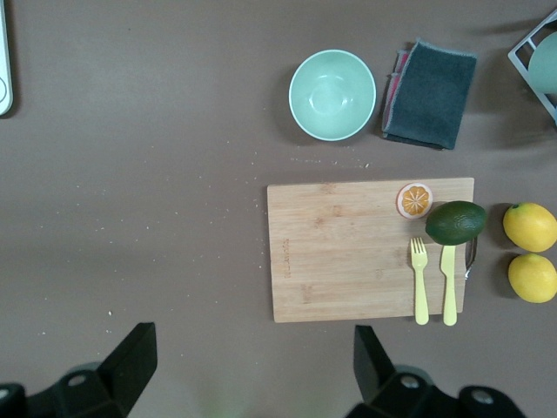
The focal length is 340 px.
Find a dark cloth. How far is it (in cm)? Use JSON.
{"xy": [432, 93], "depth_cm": 49.5}
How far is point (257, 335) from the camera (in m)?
0.600
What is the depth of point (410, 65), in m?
0.487
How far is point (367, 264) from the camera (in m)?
0.558
